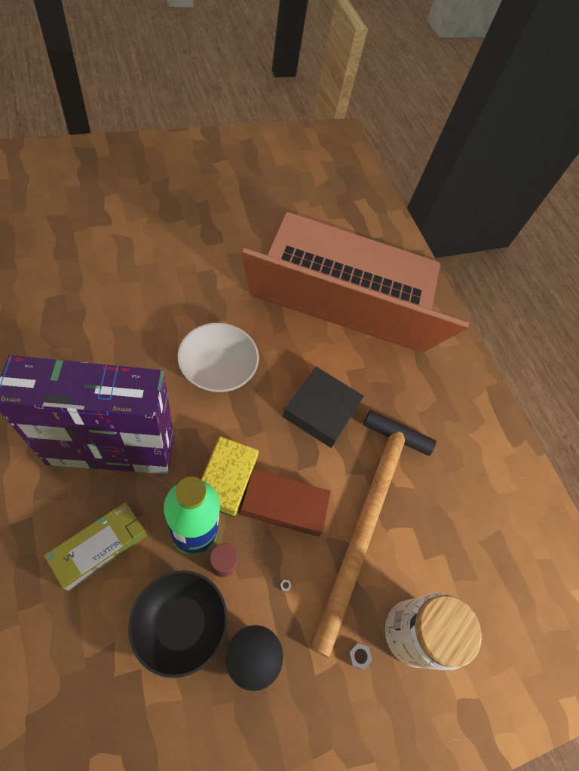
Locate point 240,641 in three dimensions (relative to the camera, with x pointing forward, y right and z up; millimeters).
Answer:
(551, -55, -288)

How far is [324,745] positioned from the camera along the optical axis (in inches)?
22.22

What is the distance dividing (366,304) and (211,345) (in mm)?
258

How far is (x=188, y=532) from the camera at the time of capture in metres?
0.52

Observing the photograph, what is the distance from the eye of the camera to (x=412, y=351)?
850mm

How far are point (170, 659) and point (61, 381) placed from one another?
1.127 ft

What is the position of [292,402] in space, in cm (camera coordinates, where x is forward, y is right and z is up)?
(73.3, 0.5, -2.5)

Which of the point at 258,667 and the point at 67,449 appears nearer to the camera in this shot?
the point at 258,667

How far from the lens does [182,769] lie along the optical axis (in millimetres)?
535

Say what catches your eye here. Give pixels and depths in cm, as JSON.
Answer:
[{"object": "cylinder", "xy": [223, 559], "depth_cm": 59.7}, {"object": "jar", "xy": [433, 632], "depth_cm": 53.2}]

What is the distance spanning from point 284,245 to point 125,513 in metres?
0.55

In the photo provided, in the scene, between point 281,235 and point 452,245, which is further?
point 452,245

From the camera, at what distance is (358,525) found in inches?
26.41

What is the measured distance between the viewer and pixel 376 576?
2.172ft

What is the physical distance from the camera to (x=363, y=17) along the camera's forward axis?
9.106ft

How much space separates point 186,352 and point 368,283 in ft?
1.17

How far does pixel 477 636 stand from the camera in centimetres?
53.7

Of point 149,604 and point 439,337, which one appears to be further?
point 439,337
